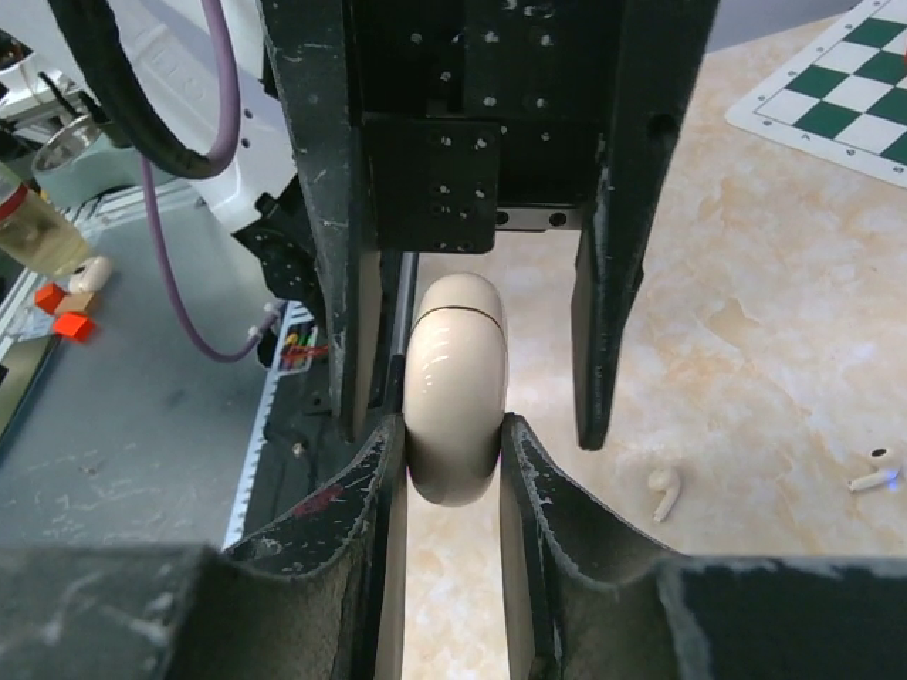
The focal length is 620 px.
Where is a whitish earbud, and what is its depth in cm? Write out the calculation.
Pixel: (664, 479)
Opposite edges: (661, 467), (669, 512)
Size in pixels = √((669 − 661)² + (512 − 467)²) = 46 px
Actual size ≈ 2.6 cm
Distance = focal length × actual size ÷ size in pixels = 620 × 2.6 ÷ 46 = 35.0 cm
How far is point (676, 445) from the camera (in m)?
0.38
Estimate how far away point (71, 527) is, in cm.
50.9
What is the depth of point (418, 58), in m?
0.17
